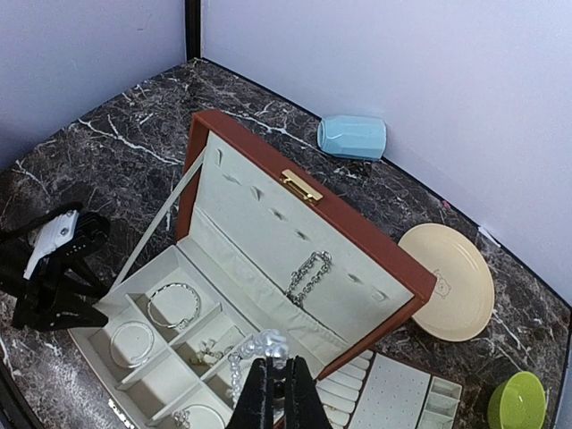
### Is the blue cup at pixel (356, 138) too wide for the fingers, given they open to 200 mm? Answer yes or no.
no

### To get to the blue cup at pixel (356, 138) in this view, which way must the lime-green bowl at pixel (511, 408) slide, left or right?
left

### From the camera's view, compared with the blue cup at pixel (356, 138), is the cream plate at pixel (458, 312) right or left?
right

